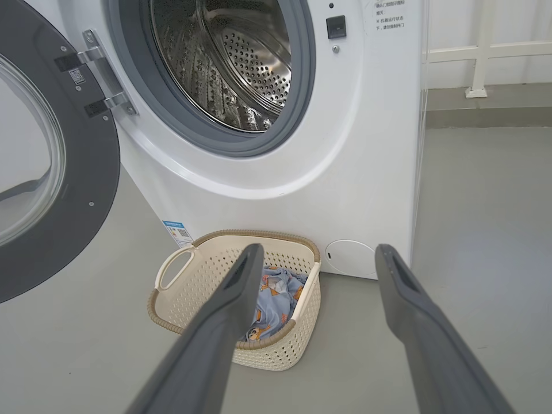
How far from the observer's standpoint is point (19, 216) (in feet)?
1.47

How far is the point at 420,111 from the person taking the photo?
1.046ft

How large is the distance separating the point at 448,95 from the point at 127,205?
1.23 meters

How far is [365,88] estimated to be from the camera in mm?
320

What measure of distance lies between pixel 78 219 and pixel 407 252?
21.18 inches

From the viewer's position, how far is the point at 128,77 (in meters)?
0.47

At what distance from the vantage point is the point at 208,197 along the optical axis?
1.874ft

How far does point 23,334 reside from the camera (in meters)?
0.72

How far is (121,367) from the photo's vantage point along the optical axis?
22.63 inches

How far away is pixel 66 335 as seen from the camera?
680 mm

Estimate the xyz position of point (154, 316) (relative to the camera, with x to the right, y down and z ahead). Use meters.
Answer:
(-0.194, 0.176, 0.479)

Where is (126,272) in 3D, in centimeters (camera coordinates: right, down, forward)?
(-39.0, 17.4, 79.4)

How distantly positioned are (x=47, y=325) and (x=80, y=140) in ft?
1.71

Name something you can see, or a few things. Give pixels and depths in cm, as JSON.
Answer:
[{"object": "clothes", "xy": [279, 292], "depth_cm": 50.4}, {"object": "basket", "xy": [190, 282], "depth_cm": 57.7}, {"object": "white railing", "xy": [483, 52], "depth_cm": 82.9}]

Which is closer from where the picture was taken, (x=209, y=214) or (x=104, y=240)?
(x=209, y=214)

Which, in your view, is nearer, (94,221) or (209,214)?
(94,221)

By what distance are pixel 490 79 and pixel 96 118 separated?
123.7 cm

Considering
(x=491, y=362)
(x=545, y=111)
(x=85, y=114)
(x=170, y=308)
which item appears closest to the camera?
(x=491, y=362)
